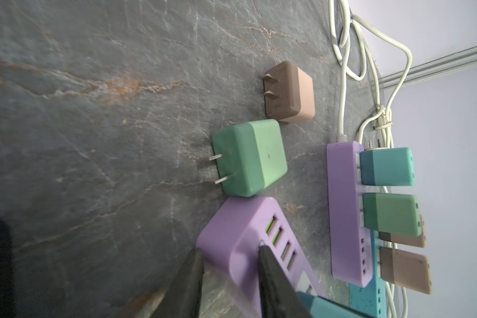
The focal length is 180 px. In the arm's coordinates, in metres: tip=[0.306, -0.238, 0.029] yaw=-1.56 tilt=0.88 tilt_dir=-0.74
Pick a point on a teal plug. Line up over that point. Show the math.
Teal plug: at (326, 305)
Spot straight below the gripper: (224, 259)
Gap right in the image ~ 0.050 m
Gap up in the image ~ -0.028 m
Image right, in the arm's axes = (cos(yaw), sin(yaw)) = (cos(-1.56), sin(-1.56)) = (0.011, -1.000)
Image up, in the arm's axes = (-sin(yaw), cos(yaw)) = (1.000, 0.011)
Move = gap right * image right + gap up * image up = 0.050 * (0.011, -1.000) + (-0.028) * (1.000, 0.011) = (-0.027, -0.050) m
Target = tip + move = (0.306, -0.238) + (-0.027, -0.050) = (0.279, -0.288) m
Length of the move = sqrt((-0.027)**2 + (-0.050)**2) = 0.057 m
Already lined up (within 0.02 m)? 0.057 >= 0.02, so no
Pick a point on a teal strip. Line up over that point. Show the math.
Teal strip: at (362, 300)
Spot straight below the gripper: (224, 259)
Gap right in the image ~ 0.243 m
Gap up in the image ~ -0.111 m
Image right, in the arm's axes = (cos(yaw), sin(yaw)) = (cos(-1.56), sin(-1.56)) = (0.011, -1.000)
Image up, in the arm's axes = (-sin(yaw), cos(yaw)) = (1.000, 0.011)
Move = gap right * image right + gap up * image up = 0.243 * (0.011, -1.000) + (-0.111) * (1.000, 0.011) = (-0.108, -0.244) m
Target = tip + move = (0.306, -0.238) + (-0.108, -0.244) = (0.198, -0.482) m
Length of the move = sqrt((-0.108)**2 + (-0.244)**2) = 0.267 m
Already lined up (within 0.02 m)? 0.267 >= 0.02, so no
